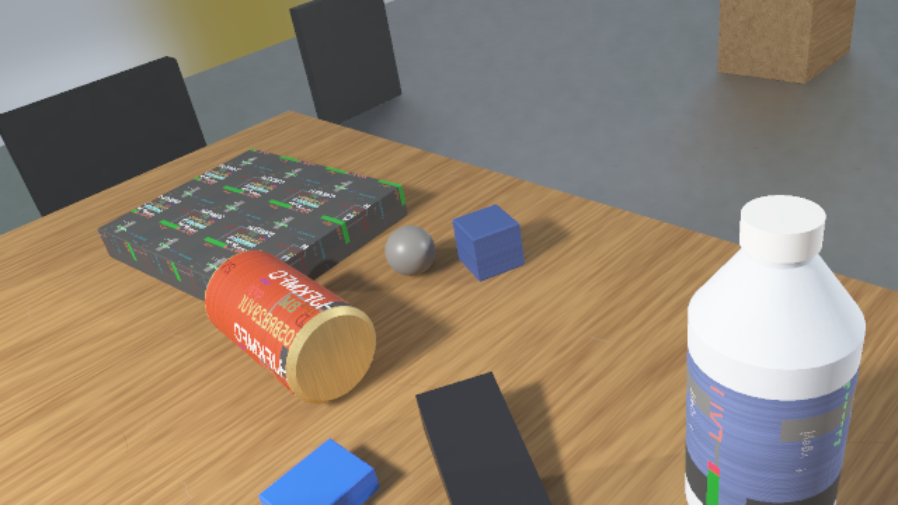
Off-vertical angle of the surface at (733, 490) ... 0°
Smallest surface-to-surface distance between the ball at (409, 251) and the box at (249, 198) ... 0.05 m
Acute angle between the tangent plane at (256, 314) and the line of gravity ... 48°
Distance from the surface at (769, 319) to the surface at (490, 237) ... 0.28 m
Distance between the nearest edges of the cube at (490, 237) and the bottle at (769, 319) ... 0.22 m
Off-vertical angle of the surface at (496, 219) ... 90°
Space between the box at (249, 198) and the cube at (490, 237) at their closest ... 0.09 m
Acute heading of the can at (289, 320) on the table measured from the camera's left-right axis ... 48°
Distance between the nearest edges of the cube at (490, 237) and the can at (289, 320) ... 0.11 m
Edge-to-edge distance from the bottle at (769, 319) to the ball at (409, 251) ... 0.25 m
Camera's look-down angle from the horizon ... 31°
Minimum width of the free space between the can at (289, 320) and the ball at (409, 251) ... 0.07 m
